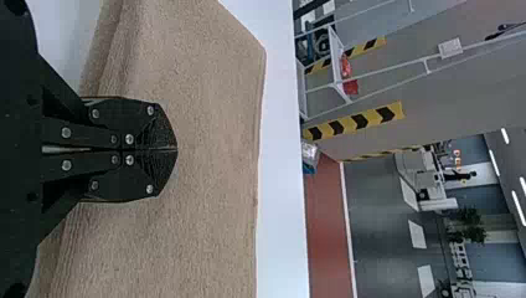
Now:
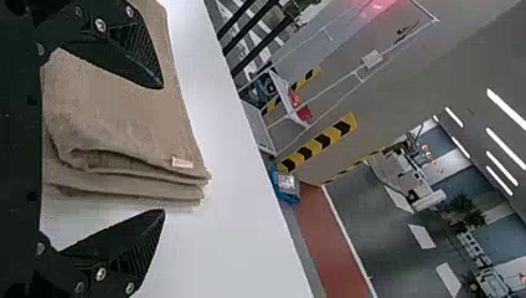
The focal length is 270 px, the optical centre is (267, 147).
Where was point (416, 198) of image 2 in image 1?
[426, 197]
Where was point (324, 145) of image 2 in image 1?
[359, 126]
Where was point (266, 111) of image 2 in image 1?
[310, 70]
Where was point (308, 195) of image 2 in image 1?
[325, 168]
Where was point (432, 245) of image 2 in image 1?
[423, 245]
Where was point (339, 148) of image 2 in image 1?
[373, 133]
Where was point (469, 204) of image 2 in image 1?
[476, 219]
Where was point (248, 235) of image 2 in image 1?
[265, 279]
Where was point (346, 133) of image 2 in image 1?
[387, 121]
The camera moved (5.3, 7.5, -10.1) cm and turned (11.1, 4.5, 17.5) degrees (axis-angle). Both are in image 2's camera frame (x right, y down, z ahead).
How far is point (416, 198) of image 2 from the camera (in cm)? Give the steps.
Same point in image 1: (426, 197)
Lens distortion: small
Corrected for the turn = (426, 197) rotated by (-11.1, -4.5, -17.5) degrees = (419, 201)
Parallax in x = 419 - 416 = 3 px, too small to triangulate
Estimated depth ≈ 808.7 cm
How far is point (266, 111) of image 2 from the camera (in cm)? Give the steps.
Same point in image 1: (310, 70)
Lens distortion: small
Corrected for the turn = (310, 70) rotated by (-11.1, -4.5, -17.5) degrees = (271, 118)
Parallax in y = 118 - 111 = 7 px, too small to triangulate
Estimated depth ≈ 270.3 cm
